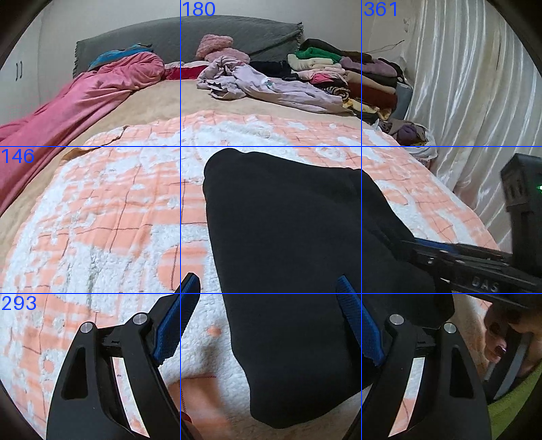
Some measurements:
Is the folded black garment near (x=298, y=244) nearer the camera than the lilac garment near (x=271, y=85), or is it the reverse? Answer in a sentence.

Comparing the folded black garment near (x=298, y=244) with the lilac garment near (x=271, y=85), the nearer to the camera is the folded black garment.

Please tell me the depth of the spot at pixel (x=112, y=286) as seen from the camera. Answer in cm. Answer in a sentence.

In this image, the depth of the spot at pixel (x=112, y=286) is roughly 14 centimeters.

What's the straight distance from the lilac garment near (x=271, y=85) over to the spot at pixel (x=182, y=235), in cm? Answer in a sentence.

Measured in 3D, the distance from the lilac garment near (x=271, y=85) to the spot at pixel (x=182, y=235) is 82 centimeters.

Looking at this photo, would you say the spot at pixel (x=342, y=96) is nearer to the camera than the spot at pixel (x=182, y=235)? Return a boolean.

false

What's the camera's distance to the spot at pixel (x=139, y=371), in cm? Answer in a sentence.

The distance between the lens and the spot at pixel (x=139, y=371) is 4 centimeters.

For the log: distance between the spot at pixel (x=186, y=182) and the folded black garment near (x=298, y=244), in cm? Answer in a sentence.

The distance of the spot at pixel (x=186, y=182) from the folded black garment near (x=298, y=244) is about 18 centimeters.

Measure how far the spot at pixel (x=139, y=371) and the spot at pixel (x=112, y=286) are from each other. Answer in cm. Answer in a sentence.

The straight-line distance between the spot at pixel (x=139, y=371) and the spot at pixel (x=112, y=286) is 14 centimeters.

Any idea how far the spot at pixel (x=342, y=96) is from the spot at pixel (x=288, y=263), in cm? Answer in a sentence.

A string stretched from the spot at pixel (x=342, y=96) to the spot at pixel (x=288, y=263) would measure 158 centimeters.

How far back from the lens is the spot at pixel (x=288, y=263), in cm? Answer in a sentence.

The estimated depth of the spot at pixel (x=288, y=263) from the camera is 14 centimeters.

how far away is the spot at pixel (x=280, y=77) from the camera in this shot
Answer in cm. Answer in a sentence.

The spot at pixel (x=280, y=77) appears at a camera distance of 139 centimeters.

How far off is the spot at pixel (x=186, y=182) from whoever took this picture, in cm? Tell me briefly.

The depth of the spot at pixel (x=186, y=182) is 26 centimeters.

